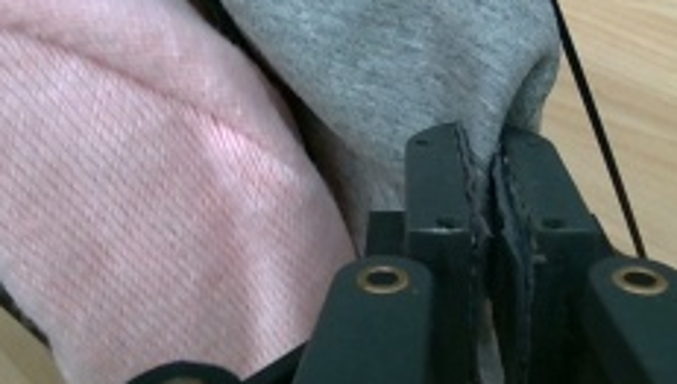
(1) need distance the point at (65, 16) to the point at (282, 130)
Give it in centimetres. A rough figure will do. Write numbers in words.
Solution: Four centimetres
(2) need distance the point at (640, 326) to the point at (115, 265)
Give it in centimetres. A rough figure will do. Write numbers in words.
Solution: Eight centimetres
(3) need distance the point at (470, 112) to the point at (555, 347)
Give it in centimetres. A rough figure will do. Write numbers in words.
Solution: Five centimetres
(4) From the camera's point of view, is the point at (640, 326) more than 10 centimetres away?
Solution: No
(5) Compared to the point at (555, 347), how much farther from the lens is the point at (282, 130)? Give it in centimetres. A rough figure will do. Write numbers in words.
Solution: Four centimetres
